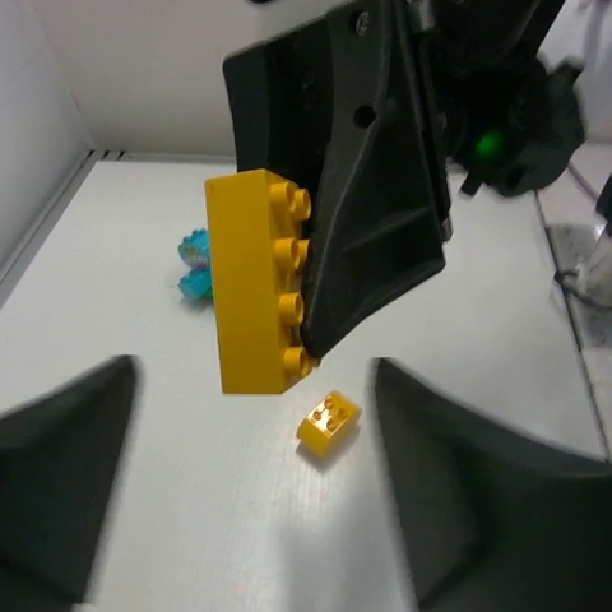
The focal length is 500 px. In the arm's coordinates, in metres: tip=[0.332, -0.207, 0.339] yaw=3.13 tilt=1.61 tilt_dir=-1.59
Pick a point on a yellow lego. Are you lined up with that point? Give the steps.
Yellow lego: at (323, 430)
Where the gripper would land, going straight down: (251, 367)
Offset right in the image: about 0.028 m
Offset up in the image: about 0.139 m (measured in the arm's xy plane; from this camera angle, the point appears below the landing spot)
Image right, in the arm's axes = (cos(yaw), sin(yaw)) = (cos(3.13), sin(3.13)) = (-1.000, 0.012)
Image up, in the arm's axes = (-sin(yaw), cos(yaw)) = (-0.012, -1.000)
Move = offset right * image right + offset up * image up = 0.028 * (-1.000, 0.012) + 0.139 * (-0.012, -1.000) = (-0.030, -0.139) m
Target = tip + move = (0.332, -0.207) + (-0.030, -0.139) = (0.302, -0.346) m
Distance to move = sqrt((-0.030)^2 + (-0.139)^2) = 0.142 m
Lined up (within 0.02 m)? 0.142 >= 0.02, so no
